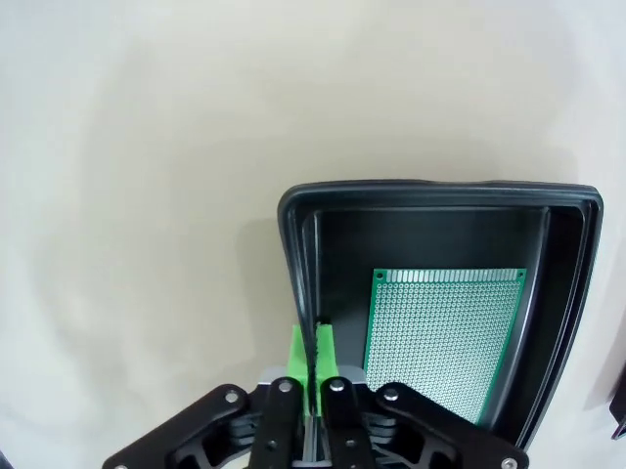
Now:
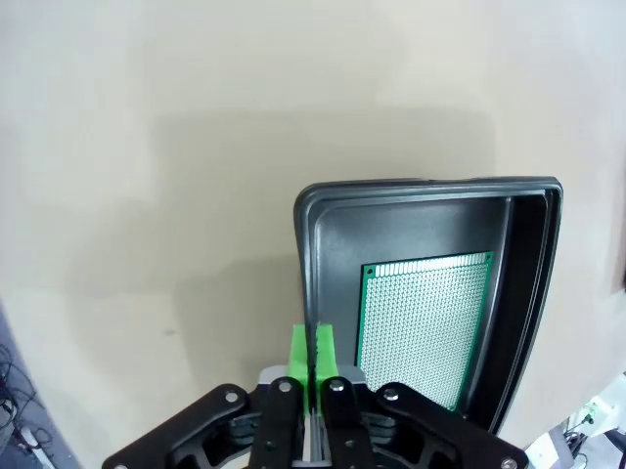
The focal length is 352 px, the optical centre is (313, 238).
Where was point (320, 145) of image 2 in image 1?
[34, 203]
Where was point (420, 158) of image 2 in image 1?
[131, 218]
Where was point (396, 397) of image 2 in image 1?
on the gripper
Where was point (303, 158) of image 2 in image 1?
[25, 216]
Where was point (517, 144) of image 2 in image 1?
hidden
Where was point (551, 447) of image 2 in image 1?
out of view
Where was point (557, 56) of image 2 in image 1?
[467, 18]
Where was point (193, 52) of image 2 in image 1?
out of view
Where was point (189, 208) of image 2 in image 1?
out of view
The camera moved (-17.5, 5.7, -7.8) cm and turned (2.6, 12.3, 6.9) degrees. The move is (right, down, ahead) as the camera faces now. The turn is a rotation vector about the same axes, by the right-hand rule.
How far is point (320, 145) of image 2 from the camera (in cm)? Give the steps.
Match in image 1: (34, 203)
Lens distortion: too large to triangulate
Depth by eye ≈ 18.4 cm
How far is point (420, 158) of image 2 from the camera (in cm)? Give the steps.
Match in image 1: (131, 218)
Lens distortion: too large to triangulate
Depth by eye ≈ 20.2 cm
